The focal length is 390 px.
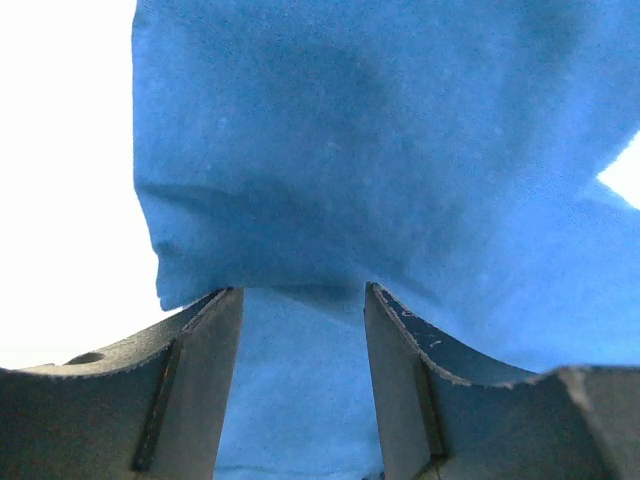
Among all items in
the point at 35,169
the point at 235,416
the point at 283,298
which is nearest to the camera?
the point at 35,169

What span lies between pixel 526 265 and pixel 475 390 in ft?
0.504

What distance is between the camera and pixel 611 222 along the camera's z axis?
169mm

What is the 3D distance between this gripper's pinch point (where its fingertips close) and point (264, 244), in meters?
0.023

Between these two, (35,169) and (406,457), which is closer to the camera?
(406,457)

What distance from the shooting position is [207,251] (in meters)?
0.149

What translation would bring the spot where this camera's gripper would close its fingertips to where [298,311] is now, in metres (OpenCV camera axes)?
(-0.003, 0.013, 0.023)

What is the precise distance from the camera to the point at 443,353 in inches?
3.23

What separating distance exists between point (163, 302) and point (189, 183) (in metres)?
0.057

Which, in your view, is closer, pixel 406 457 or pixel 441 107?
pixel 406 457

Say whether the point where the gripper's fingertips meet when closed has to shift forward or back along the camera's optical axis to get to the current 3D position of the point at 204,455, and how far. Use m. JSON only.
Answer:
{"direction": "back", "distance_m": 0.046}

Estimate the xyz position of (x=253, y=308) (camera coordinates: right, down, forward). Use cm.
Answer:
(-2.8, 2.8, 16.7)

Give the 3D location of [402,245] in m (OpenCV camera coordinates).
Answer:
(0.035, 0.001, 0.164)

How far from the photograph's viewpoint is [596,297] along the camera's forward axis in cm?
19.5

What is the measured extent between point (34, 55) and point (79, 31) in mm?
16

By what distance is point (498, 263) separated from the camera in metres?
0.176

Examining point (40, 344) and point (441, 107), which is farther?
point (40, 344)

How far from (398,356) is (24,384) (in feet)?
0.227

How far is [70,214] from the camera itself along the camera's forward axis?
5.62 inches

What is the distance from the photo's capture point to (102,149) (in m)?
0.131

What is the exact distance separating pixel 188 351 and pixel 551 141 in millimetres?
145

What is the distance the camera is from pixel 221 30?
0.111 metres

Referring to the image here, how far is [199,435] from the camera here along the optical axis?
0.099m

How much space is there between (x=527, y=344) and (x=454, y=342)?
0.483 feet

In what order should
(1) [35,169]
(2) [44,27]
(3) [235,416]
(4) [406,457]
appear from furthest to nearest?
(3) [235,416] → (1) [35,169] → (2) [44,27] → (4) [406,457]

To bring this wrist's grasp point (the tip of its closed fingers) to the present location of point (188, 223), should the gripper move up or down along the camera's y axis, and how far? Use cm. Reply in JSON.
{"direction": "up", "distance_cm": 2.5}

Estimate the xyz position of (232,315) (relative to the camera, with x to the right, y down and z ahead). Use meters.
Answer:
(-0.029, 0.024, 0.131)
